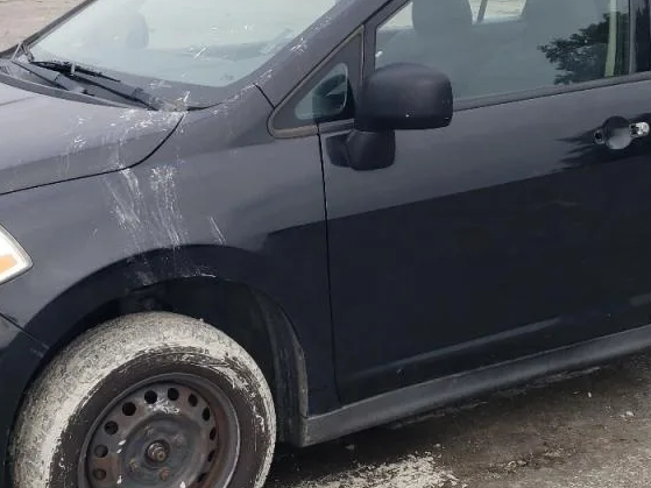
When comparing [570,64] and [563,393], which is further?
[563,393]

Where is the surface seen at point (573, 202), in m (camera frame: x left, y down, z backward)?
(-0.72, -0.12, -3.40)

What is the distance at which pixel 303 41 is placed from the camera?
120 inches

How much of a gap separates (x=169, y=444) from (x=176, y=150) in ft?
2.38

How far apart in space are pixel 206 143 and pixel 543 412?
1665 millimetres

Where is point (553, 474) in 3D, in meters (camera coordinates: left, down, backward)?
(-0.68, 0.69, -3.49)

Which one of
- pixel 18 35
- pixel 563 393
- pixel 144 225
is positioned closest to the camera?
pixel 144 225

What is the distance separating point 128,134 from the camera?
2.89 meters

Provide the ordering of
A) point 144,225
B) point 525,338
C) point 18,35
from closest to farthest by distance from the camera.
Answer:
point 144,225, point 525,338, point 18,35

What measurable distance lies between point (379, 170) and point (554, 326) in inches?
32.7

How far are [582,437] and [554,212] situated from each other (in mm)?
813

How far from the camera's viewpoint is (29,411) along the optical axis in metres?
2.73

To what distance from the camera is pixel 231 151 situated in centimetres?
291

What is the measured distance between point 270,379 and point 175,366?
372mm

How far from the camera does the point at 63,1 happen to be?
17.0 meters

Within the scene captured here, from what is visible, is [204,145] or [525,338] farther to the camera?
[525,338]

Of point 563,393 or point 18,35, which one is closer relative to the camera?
point 563,393

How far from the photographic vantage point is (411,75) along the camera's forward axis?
2.92 m

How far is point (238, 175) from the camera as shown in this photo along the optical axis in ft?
9.49

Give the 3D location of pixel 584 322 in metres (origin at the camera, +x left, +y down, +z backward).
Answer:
(-0.79, 0.24, -3.57)

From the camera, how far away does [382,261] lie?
3111 mm

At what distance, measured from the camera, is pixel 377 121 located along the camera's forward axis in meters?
2.96

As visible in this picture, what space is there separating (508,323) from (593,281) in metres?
0.33
